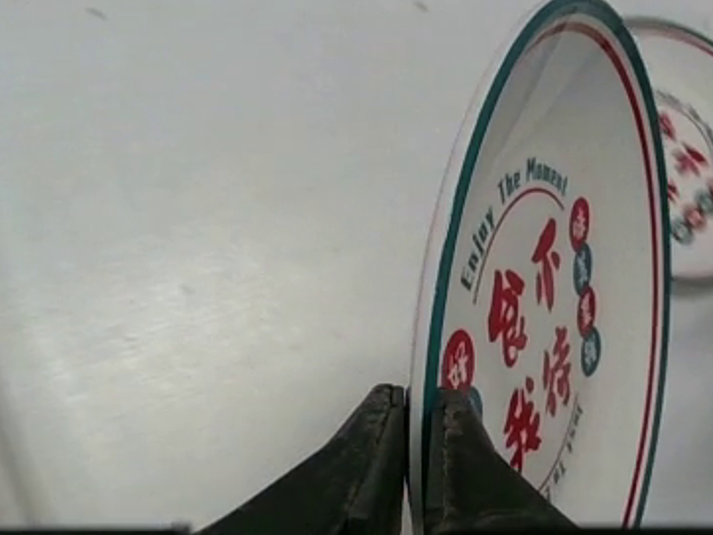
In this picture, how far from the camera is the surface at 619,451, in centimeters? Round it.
Estimated at 26 centimeters.

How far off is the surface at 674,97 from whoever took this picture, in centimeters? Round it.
Looks like 56 centimeters.

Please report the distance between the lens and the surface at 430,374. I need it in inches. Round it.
Around 5 inches.

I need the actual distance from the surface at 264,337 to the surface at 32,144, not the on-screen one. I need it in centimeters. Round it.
It comes to 17 centimeters.

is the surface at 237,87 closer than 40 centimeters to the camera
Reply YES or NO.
NO

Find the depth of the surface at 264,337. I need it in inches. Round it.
Depth: 18 inches.

